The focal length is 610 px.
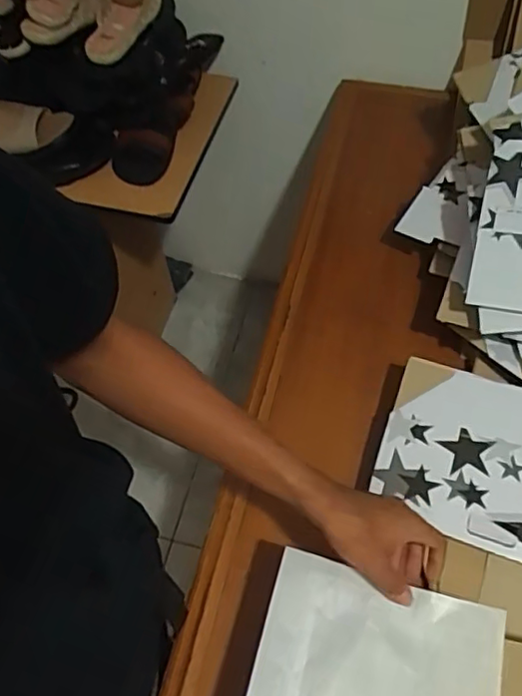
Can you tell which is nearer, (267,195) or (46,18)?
(46,18)

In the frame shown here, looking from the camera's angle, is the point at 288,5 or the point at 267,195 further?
the point at 267,195

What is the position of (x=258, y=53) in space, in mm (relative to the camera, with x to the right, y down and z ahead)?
(-6, -596, 1218)

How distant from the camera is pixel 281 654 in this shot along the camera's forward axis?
54.8 centimetres

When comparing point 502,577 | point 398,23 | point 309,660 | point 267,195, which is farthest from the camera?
point 267,195

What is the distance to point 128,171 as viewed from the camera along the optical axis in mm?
1068

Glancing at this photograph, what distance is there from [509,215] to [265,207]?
3.015 ft

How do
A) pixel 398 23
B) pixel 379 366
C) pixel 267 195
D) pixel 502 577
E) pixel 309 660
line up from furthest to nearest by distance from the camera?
pixel 267 195 > pixel 398 23 > pixel 379 366 > pixel 502 577 > pixel 309 660

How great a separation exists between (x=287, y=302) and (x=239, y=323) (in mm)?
910

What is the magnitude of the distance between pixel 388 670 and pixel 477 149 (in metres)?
0.691

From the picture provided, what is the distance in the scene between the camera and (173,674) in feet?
2.141

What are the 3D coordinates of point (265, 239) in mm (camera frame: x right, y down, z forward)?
(13, -293, 1638)

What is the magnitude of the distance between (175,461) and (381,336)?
78.2 cm

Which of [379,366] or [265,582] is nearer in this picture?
[265,582]

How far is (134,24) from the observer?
3.146ft

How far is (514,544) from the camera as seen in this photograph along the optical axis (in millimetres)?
640

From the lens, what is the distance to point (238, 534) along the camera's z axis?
727 mm

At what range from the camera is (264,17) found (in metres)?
1.150

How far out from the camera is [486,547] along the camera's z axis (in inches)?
25.38

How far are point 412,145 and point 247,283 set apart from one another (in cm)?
79.6

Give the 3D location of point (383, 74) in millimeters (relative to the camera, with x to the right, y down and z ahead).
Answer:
(232, -518, 1137)

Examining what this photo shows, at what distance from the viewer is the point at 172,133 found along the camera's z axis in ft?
3.497
